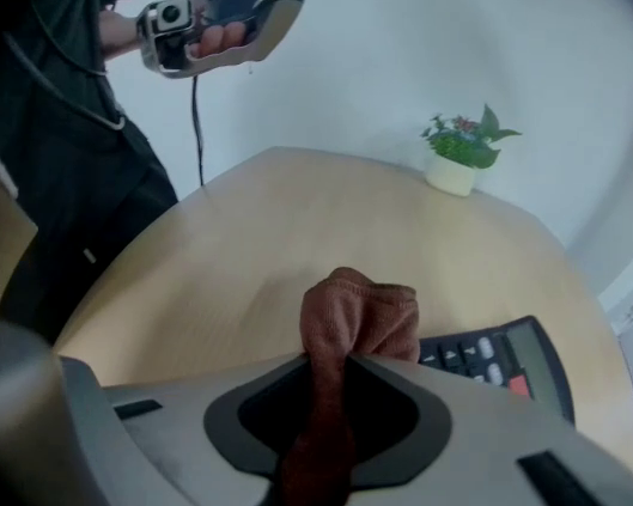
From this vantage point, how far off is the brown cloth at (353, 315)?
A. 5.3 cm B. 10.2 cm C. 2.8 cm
B

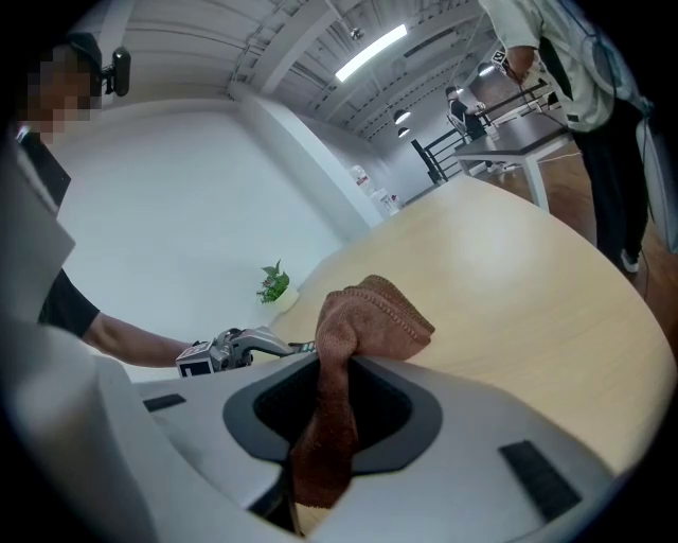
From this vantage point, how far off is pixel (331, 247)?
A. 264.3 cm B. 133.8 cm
B

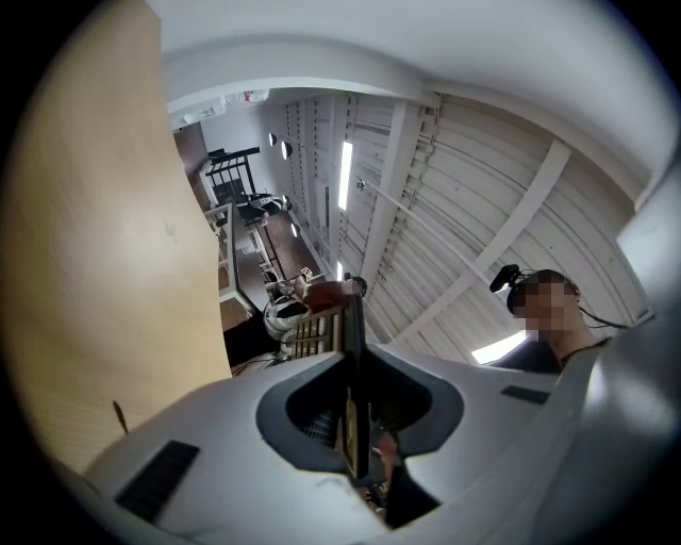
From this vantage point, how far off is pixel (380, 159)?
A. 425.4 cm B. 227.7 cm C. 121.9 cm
B

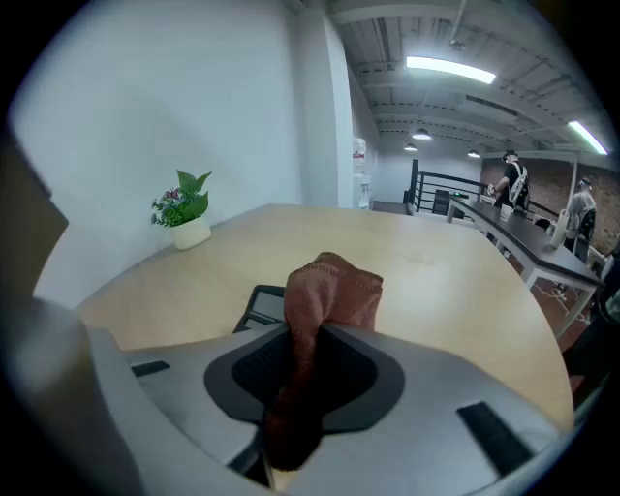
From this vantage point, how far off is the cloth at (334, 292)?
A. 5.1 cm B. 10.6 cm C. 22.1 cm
B

